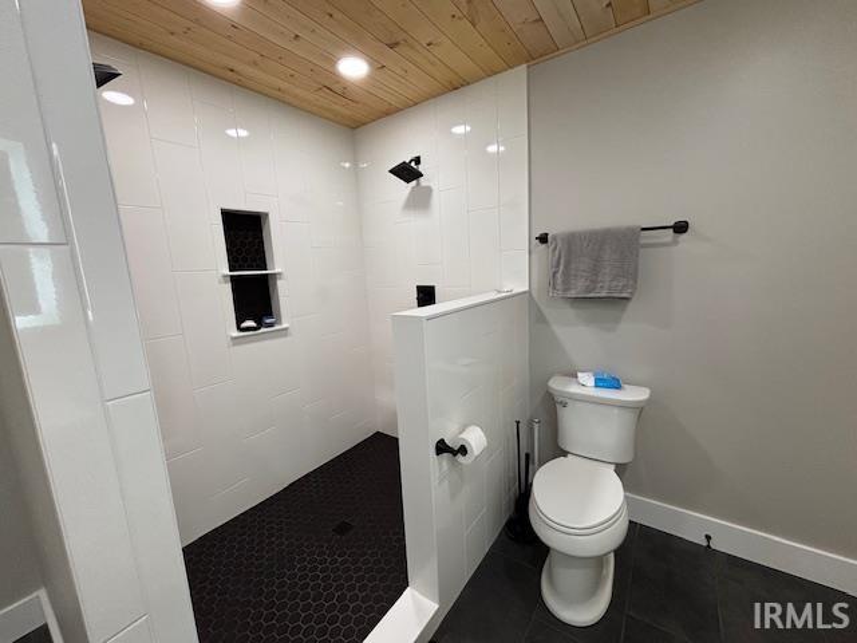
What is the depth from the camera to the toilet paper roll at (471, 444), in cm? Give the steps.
Opposite edges: (455, 458), (483, 430)
True size across the line of sight ≈ 14.8 cm
Size in the image = √((483 − 455)² + (458 − 430)²) = 40 px
Focal length ≈ 360 px
Depth = focal length × true size ÷ size in the image = 360 × 14.8 ÷ 40 = 133.2 cm
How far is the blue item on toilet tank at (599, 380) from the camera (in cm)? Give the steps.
Opposite edges: (576, 378), (622, 382)
True size across the line of sight ≈ 22.4 cm
Size in the image = √((622 − 576)² + (382 − 378)²) = 46 px
Depth = focal length × true size ÷ size in the image = 360 × 22.4 ÷ 46 = 175.3 cm
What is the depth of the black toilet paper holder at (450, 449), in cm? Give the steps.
Opposite edges: (434, 447), (467, 449)
True size across the line of sight ≈ 12.1 cm
Size in the image = √((467 − 434)² + (449 − 447)²) = 33 px
Depth = focal length × true size ÷ size in the image = 360 × 12.1 ÷ 33 = 132.0 cm
